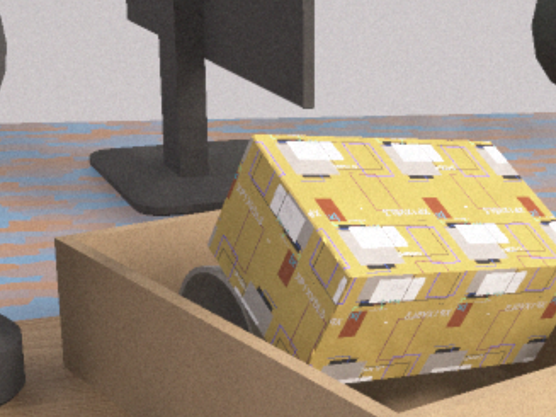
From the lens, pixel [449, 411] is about 479 millimeters away.
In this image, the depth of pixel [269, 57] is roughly 949 millimeters.
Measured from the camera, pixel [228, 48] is 1042 millimeters away.
